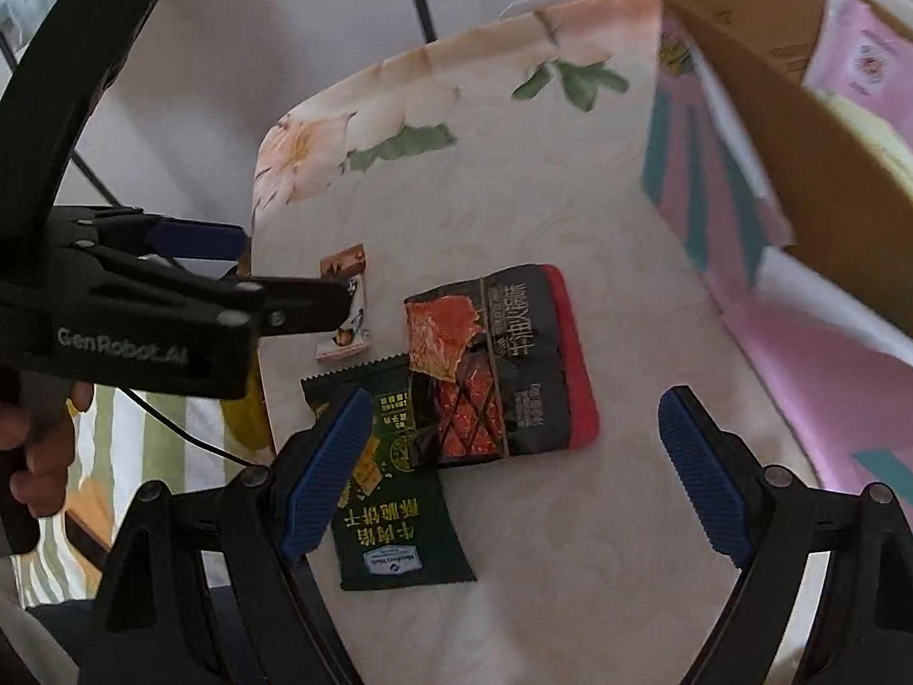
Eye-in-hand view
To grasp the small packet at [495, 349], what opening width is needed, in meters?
About 0.064 meters

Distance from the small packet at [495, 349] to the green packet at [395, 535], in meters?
About 0.080 meters

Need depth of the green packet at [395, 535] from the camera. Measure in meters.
About 0.122 meters

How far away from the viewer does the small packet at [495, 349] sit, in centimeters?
About 14.8 centimeters

